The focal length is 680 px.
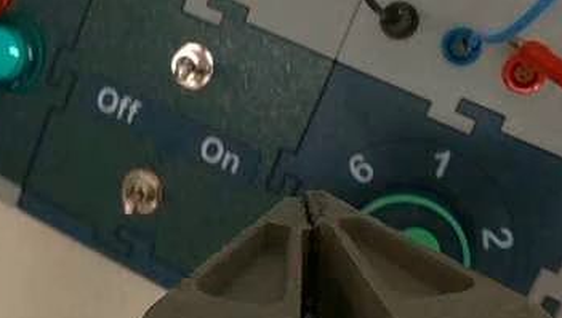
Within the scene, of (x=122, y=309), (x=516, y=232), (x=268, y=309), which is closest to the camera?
(x=268, y=309)

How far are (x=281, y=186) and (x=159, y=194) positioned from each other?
0.162ft

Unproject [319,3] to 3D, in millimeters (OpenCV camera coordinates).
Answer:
(14, -58, 248)

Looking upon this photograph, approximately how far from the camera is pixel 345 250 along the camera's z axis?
0.11m

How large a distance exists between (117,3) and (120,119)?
0.05 m

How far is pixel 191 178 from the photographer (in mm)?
268

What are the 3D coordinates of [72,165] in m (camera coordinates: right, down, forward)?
(-0.086, 0.002, 0.280)

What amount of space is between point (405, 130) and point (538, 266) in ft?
0.21

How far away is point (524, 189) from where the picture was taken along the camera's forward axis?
240mm

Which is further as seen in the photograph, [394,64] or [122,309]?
[122,309]

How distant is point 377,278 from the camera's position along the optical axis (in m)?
0.10

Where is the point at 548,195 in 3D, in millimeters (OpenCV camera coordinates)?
(92, 12, 238)

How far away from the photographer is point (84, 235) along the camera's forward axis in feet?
0.93

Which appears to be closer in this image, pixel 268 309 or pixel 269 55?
pixel 268 309

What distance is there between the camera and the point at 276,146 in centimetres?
25.9

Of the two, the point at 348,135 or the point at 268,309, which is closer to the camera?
the point at 268,309

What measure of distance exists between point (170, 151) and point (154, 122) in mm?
13

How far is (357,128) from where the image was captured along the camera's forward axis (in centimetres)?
25.1

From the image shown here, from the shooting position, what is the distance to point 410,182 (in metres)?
0.25

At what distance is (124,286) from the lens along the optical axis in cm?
37.6

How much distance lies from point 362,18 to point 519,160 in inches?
2.93

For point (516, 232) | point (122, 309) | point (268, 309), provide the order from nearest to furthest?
point (268, 309), point (516, 232), point (122, 309)

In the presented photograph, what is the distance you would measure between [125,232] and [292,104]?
8.7 centimetres
